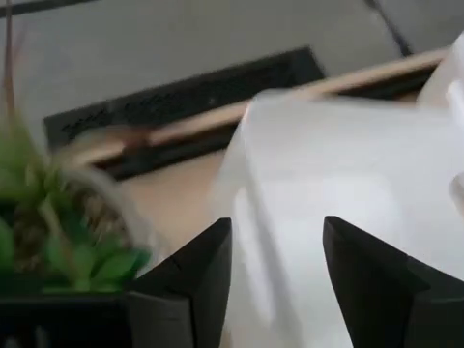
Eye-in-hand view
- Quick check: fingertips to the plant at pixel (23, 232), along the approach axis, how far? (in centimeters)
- I'd say 2.7 centimeters.
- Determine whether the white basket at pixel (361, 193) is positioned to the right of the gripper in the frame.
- Yes
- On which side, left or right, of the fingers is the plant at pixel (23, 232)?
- That's left.
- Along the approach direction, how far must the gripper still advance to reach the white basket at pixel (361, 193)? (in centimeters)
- Approximately 12.8 centimeters.
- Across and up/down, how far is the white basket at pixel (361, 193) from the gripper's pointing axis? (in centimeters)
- You'd move 7.7 centimeters to the right and 3.9 centimeters down.
